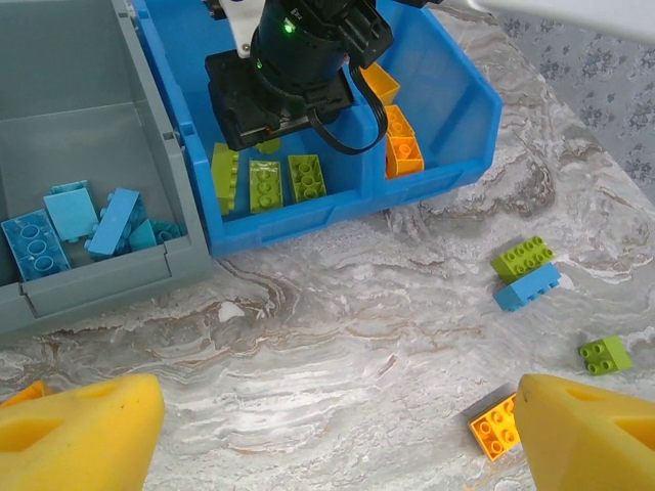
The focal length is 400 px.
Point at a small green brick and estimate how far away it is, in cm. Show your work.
Position in the image: (606, 357)
Opposite edges: (599, 339), (610, 372)
Size in pixels = √((610 - 599)² + (372 - 339)²) = 35 px
Actual size ≈ 3.1 cm
Depth = focal length × actual size / size in pixels = 400 × 3.1 / 35 = 35.4 cm
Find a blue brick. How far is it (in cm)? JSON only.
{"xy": [69, 205], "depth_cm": 32.6}
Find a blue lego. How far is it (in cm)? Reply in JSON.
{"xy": [37, 251], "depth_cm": 31.6}
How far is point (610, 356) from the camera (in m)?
0.380
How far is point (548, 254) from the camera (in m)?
0.433
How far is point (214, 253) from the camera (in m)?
0.334
